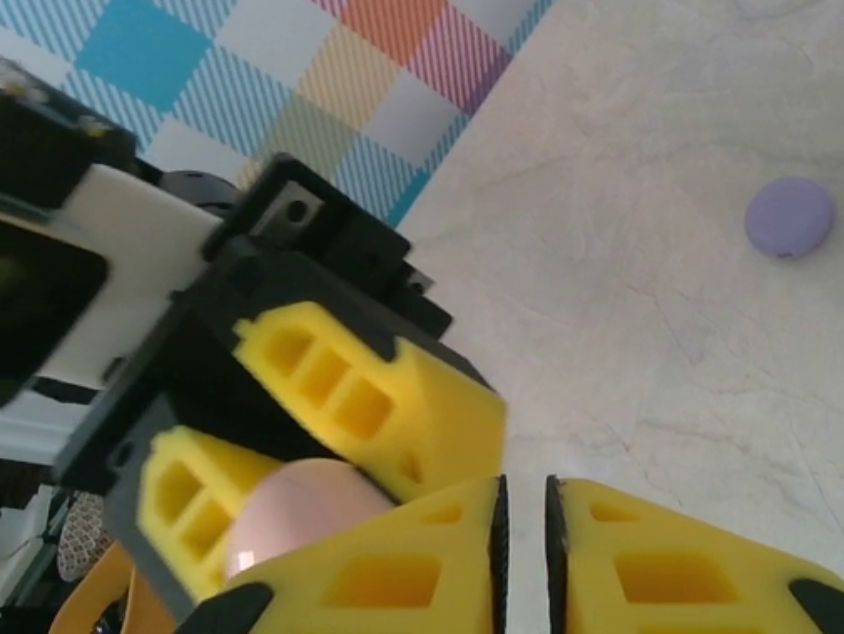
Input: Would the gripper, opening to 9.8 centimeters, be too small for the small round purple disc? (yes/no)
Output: No
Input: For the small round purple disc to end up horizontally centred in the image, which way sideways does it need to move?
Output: Left
